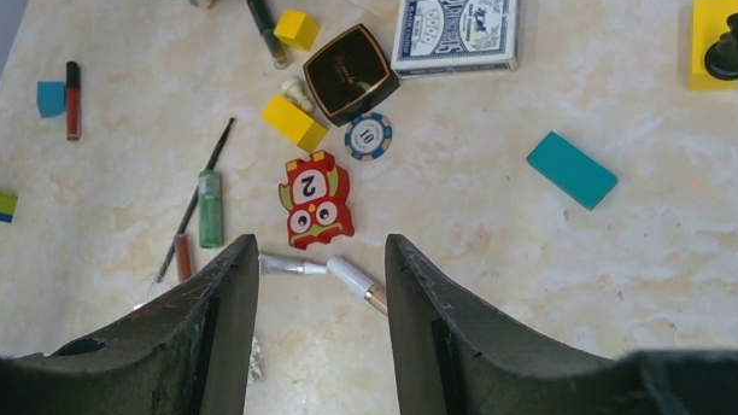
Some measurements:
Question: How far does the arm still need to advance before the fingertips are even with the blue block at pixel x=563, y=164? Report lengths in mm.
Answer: 135 mm ahead.

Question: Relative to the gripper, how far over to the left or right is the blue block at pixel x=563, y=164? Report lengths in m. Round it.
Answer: Probably 0.15 m right.

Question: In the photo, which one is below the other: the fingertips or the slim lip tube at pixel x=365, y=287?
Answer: In the photo, the slim lip tube at pixel x=365, y=287 is below the fingertips.

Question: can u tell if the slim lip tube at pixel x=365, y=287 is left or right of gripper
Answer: Right, judging by the image.

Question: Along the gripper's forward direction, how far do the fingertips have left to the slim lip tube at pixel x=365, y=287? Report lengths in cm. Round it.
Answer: Around 9 cm to go.

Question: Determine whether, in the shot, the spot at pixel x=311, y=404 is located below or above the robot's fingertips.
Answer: In the shot, the spot at pixel x=311, y=404 is below the robot's fingertips.

